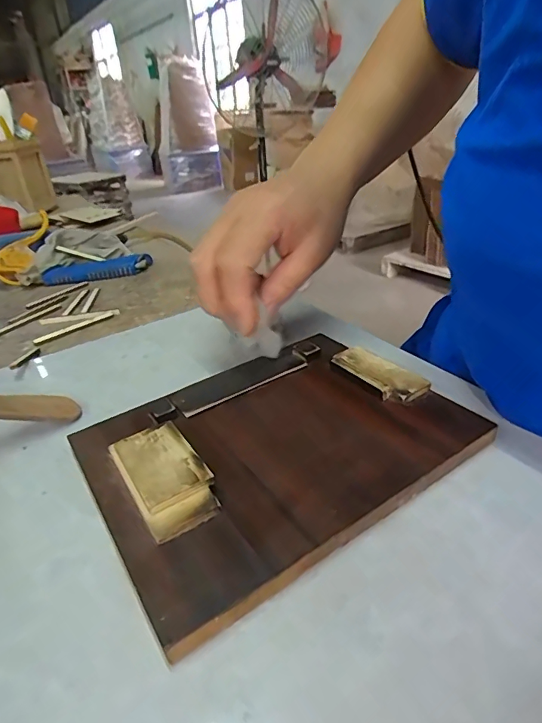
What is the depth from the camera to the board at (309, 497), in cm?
24.7
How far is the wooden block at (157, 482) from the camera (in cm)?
22.2
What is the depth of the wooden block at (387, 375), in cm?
28.7
